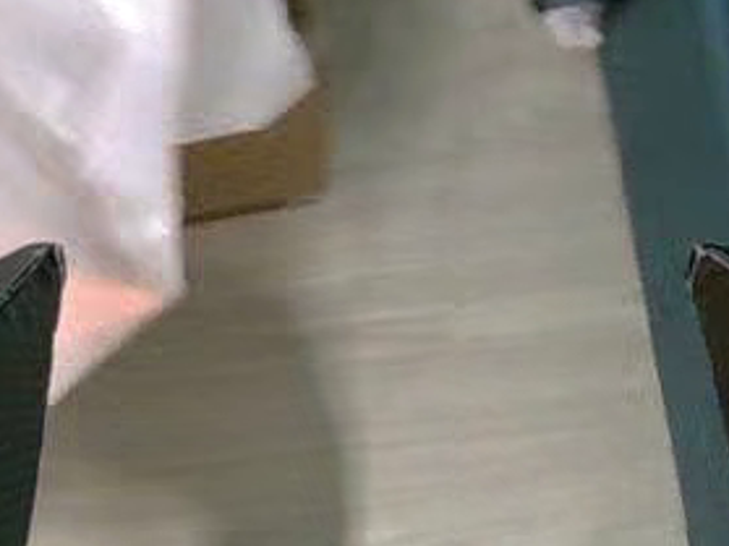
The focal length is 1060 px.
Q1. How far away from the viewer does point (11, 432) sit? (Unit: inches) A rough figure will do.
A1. It's about 4 inches away.

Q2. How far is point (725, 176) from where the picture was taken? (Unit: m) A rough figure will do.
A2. Point (725, 176) sits about 0.58 meters away.

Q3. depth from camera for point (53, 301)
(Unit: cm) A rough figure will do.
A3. About 11 centimeters from the camera.

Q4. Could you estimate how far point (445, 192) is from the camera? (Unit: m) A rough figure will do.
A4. About 0.75 meters from the camera.

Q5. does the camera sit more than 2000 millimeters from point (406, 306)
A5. No.

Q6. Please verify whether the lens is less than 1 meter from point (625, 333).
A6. Yes.

